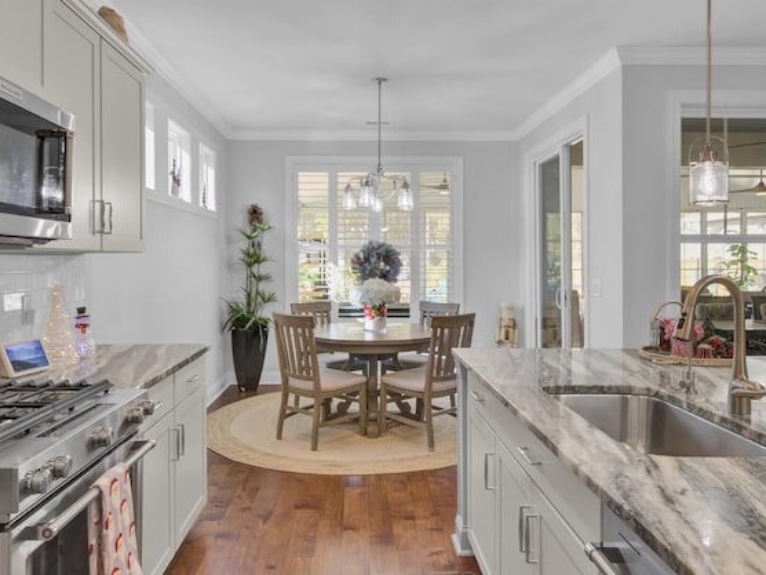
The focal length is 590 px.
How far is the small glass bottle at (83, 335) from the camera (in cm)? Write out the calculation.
Opposite edges: (78, 306), (88, 358)
Real size ≈ 23.1 cm
Size in pixels = sqrt((88 - 78)^2 + (358 - 306)^2) = 53 px
Depth = focal length * real size / size in pixels = 590 * 23.1 / 53 = 257.2 cm
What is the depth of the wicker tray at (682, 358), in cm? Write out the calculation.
Opposite edges: (638, 353), (729, 366)
Real size ≈ 36.3 cm
Size in pixels = sqrt((729 - 638)^2 + (366 - 353)^2) = 92 px
Depth = focal length * real size / size in pixels = 590 * 36.3 / 92 = 232.8 cm
